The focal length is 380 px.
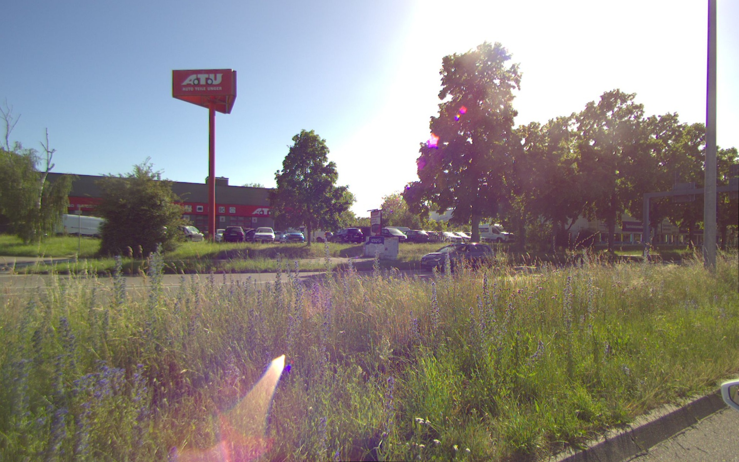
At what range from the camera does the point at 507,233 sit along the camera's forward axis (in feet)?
148

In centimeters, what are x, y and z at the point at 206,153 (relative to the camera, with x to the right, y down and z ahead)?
(-1408, -652, 3224)

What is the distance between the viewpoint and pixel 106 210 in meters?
24.2

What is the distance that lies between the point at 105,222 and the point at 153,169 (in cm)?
460

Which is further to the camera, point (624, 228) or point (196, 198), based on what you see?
point (624, 228)

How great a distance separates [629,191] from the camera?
38.6 meters

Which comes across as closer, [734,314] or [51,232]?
[734,314]

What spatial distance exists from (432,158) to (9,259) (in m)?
26.8

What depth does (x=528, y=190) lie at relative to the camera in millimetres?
34371

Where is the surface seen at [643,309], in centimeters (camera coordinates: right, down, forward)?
(422, 114, 590)

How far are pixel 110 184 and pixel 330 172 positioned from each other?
47.2 feet

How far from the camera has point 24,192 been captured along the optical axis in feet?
88.7

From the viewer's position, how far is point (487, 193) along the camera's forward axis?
99.6 ft

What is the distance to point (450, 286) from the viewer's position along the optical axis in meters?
5.36

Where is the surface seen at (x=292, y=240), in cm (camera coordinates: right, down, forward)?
(-667, 54, 3168)

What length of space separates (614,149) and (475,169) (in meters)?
20.5

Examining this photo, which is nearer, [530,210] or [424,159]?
[424,159]

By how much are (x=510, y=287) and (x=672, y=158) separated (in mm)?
50141

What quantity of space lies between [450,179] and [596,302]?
22.4 metres

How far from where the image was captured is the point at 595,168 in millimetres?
32529

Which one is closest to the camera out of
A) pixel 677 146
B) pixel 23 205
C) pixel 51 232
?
pixel 23 205

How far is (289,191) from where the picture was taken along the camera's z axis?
31.7m

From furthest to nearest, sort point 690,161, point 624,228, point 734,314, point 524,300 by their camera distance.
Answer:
point 624,228, point 690,161, point 734,314, point 524,300
